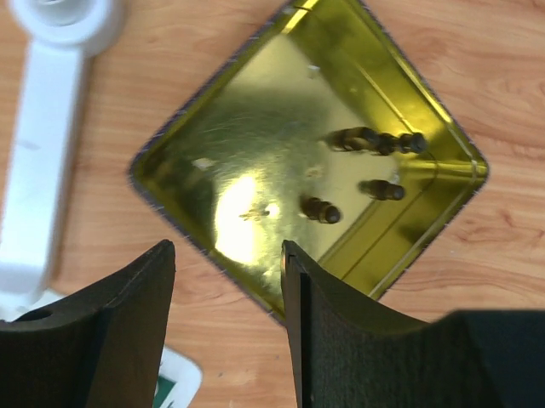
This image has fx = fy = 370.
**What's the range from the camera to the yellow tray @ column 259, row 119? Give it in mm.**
257 millimeters

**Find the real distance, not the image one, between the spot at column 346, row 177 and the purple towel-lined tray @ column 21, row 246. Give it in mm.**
This image doesn't seem to have a purple towel-lined tray in it.

